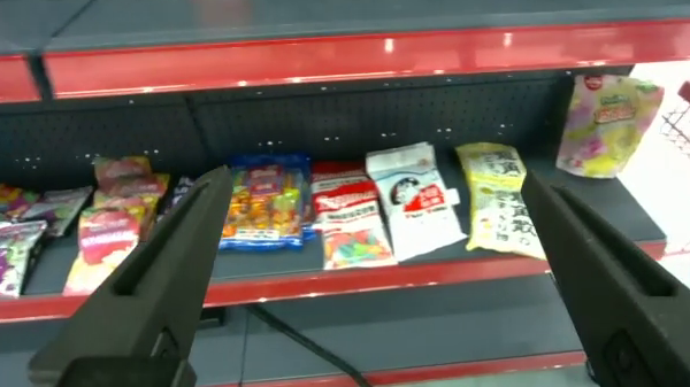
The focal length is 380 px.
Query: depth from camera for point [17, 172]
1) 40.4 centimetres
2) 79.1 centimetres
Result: 2
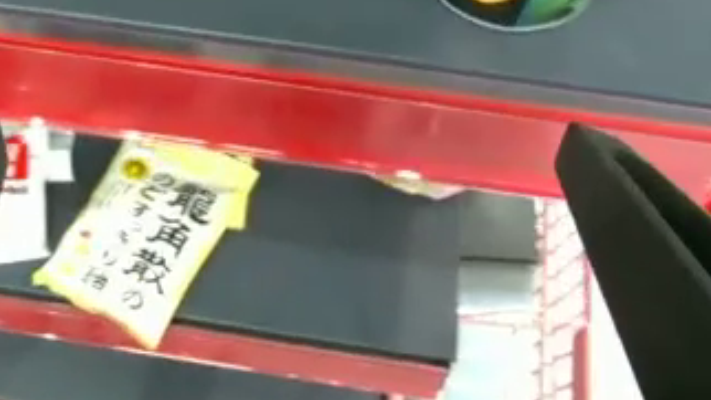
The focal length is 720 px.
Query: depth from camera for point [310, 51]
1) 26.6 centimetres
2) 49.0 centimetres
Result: 1
